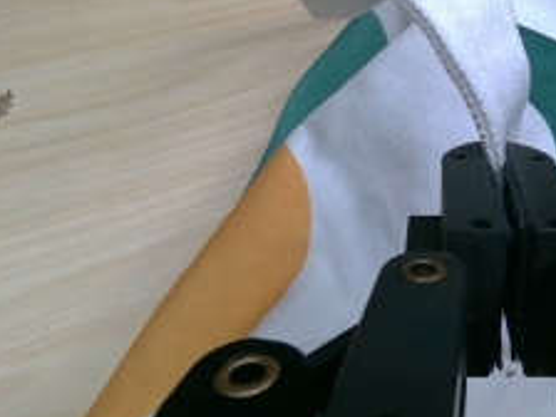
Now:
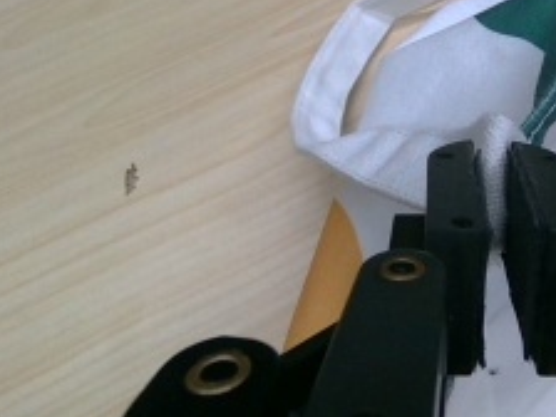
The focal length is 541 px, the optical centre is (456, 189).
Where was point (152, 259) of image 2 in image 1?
[16, 183]
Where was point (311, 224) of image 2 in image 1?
[198, 170]
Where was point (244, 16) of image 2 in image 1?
out of view
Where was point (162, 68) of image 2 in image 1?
[58, 9]
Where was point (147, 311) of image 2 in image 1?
[1, 232]
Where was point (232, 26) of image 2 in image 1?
out of view
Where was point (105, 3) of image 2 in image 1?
out of view
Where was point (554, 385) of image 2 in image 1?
hidden
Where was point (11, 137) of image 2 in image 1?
out of view
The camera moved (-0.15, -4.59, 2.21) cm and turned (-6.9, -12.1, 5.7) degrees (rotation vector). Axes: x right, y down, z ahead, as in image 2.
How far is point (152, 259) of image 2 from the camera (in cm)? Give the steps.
In image 1: (16, 183)
Lens distortion: too large to triangulate
Depth ≈ 23.2 cm
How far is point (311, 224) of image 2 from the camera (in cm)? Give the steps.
In image 1: (198, 170)
Lens distortion: small
Corrected for the turn = (198, 170) rotated by (6.9, 12.1, -5.7) degrees = (322, 127)
Shift in y = 127 - 224 = -97 px
Pixels from centre = 127 - 189 = -62 px
Depth = (focal length × move down - pixels from centre × move ahead) / shift = (541 × (-4.59) - (-62) × 2.21) / (-97) = (-2483.19 - (-137.02)) / (-97) = -2346.17 / (-97) = 24.2 cm
